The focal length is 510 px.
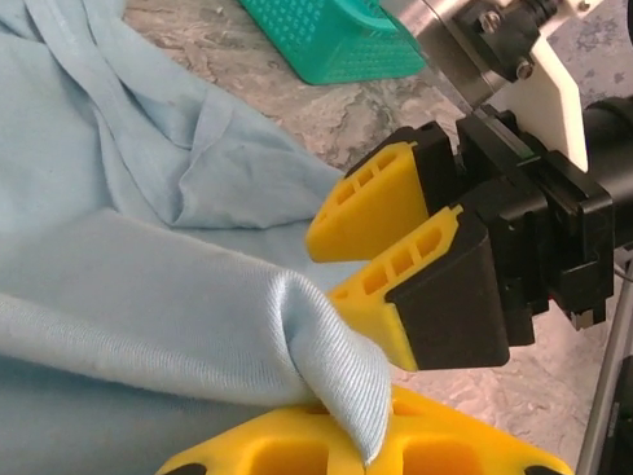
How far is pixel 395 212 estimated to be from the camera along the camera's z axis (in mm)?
223

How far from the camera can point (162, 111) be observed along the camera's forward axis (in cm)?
35.7

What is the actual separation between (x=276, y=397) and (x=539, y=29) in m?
0.13

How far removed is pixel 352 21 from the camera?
1.364 feet

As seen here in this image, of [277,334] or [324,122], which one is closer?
[277,334]

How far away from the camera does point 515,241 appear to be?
0.16 m

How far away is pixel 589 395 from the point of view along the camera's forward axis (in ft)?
1.44

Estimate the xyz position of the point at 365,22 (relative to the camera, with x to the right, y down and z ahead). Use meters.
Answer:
(0.041, -0.178, 0.412)

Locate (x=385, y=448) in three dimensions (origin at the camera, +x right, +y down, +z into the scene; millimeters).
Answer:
(9, 28, 69)

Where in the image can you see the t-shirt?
[93, 300]

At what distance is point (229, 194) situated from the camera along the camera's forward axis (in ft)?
1.12

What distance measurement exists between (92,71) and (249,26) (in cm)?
22.7

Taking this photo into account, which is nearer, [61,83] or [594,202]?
[594,202]

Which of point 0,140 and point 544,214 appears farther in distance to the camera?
point 0,140

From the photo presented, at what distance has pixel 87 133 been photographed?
317 millimetres

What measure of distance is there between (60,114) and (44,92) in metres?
0.02

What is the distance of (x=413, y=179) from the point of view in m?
0.21

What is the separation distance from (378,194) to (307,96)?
310 millimetres
